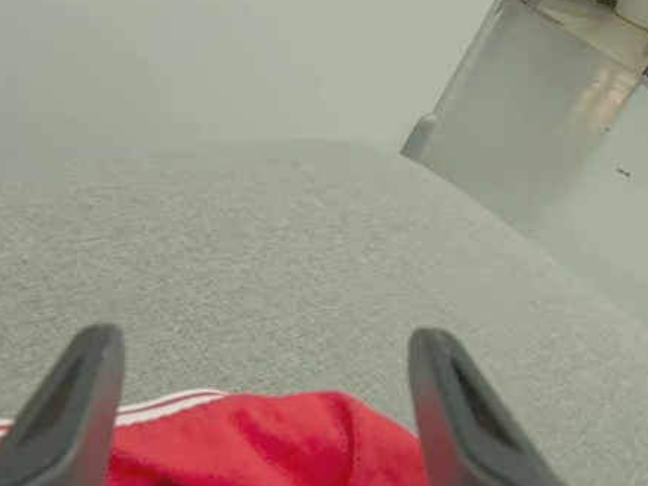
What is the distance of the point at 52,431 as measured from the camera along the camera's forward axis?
0.261ft

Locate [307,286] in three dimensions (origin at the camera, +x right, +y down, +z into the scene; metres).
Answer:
(-0.009, 0.023, 0.378)

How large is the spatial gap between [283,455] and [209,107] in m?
0.740

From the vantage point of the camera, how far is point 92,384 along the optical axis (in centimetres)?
8.9

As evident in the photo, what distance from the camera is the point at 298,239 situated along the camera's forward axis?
0.416 metres

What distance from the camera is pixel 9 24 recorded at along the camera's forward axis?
24.32 inches

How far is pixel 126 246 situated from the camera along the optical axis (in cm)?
33.6

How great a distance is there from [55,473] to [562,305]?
48.1 centimetres

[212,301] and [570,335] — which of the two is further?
[570,335]

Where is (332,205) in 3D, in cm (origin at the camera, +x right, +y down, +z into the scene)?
(0.5, -2.4, 47.8)

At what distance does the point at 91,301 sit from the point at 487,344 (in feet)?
0.747

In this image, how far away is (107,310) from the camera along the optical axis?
289 mm

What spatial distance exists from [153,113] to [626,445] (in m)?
0.585

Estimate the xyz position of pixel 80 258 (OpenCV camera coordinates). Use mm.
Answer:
(-108, 7, 313)

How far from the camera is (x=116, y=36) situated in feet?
2.303

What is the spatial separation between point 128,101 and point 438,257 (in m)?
0.427

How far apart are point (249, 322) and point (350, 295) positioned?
0.260ft

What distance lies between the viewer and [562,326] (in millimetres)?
486

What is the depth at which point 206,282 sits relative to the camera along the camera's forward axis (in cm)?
33.9

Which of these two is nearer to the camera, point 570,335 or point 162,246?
point 162,246
